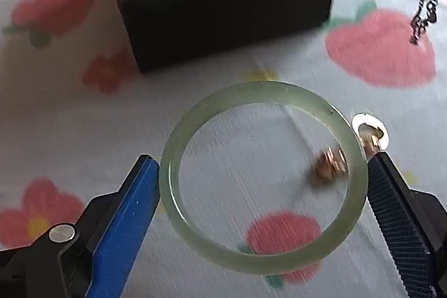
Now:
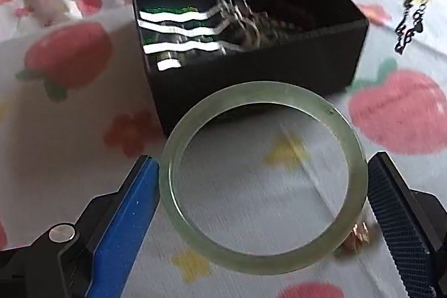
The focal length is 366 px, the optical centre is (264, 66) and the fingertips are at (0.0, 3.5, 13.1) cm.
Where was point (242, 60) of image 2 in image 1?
out of view
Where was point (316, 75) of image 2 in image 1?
[290, 8]
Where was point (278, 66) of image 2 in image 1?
out of view
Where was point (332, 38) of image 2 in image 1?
out of view
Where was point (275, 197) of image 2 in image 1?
[247, 127]
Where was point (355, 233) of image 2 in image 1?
[330, 161]
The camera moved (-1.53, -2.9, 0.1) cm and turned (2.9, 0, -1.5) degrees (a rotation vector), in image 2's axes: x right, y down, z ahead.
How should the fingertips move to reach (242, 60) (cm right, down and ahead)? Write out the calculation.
Match in image 1: out of view, so can't triangulate
Depth ~ 18.7 cm
Right of the camera = (x - centre x) * depth / focal length = (242 - 264) * 18.7 / 366 = -1.1 cm
Down from the camera = (y - centre y) * depth / focal length = (60 - 66) * 18.7 / 366 = -0.3 cm
From the fingertips = (right, down, depth) - fingertips = (-1.1, -0.3, 18.7) - (0.0, 3.5, 13.1) = (-1.1, -3.8, 5.6) cm
Is that point where the fingertips would close? no
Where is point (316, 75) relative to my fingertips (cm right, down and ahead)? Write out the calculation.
Match in image 1: (290, 8)
Lens distortion: small
With the camera's turn undone = (290, 8) rotated by (-2.9, 0, 1.5) degrees = (291, 28)
Disparity in y = 28 - 75 = -47 px
Pixels from centre = 28 - 66 = -38 px
Depth = (focal length * move down - pixels from centre * move ahead) / disparity = (366 * (-2.9) - (-38) * 0.1) / (-47) = (-1061.4 - (-3.8)) / (-47) = -1057.6 / (-47) = 22.5 cm
Right of the camera = (x - centre x) * depth / focal length = (316 - 264) * 22.5 / 366 = 3.2 cm
Down from the camera = (y - centre y) * depth / focal length = (75 - 66) * 22.5 / 366 = 0.6 cm
From the fingertips = (right, down, depth) - fingertips = (3.2, 0.6, 22.5) - (0.0, 3.5, 13.1) = (3.2, -2.9, 9.4) cm
Is that point where the fingertips would close? no
